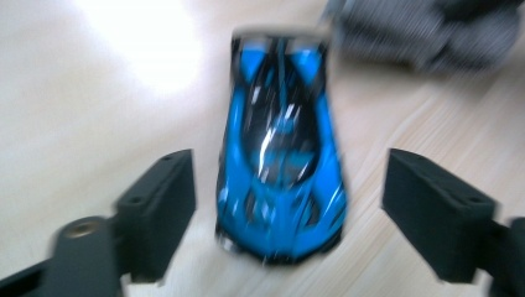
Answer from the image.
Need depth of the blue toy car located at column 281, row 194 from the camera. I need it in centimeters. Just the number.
13.4
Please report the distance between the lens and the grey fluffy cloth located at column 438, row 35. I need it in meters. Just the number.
0.194
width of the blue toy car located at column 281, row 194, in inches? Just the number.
2.4
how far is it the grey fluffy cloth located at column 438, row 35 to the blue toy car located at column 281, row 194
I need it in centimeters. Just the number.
17.0
